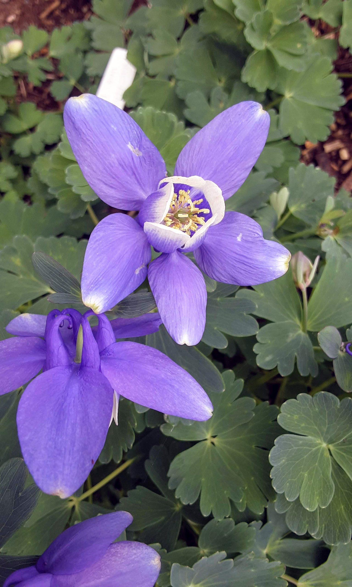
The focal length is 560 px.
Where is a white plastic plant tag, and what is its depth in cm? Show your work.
Position in the image: (116, 78)
Endpoints: (111, 103), (123, 48)
Size in the image = sqrt((123 - 111)**2 + (103 - 48)**2) = 56 px
Real size ~ 2.3 cm
Distance from the camera = focal length * real size / size in the image = 560 * 2.3 / 56 = 23.0 cm
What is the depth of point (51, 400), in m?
0.109
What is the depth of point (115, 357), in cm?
12.0
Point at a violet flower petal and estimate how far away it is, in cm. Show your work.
Position in the image: (64, 425)
Endpoints: (50, 492), (77, 364)
Size in the image = sqrt((77 - 50)**2 + (492 - 364)**2) = 131 px
Real size ~ 2.5 cm
Distance from the camera = focal length * real size / size in the image = 560 * 2.5 / 131 = 10.7 cm
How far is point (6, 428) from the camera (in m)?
0.163
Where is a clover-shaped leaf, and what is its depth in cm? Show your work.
Position in the image: (225, 454)
Endpoints: (205, 515), (241, 381)
Size in the image = sqrt((241 - 205)**2 + (515 - 381)**2) = 139 px
Real size ~ 4.2 cm
Distance from the camera = focal length * real size / size in the image = 560 * 4.2 / 139 = 16.9 cm
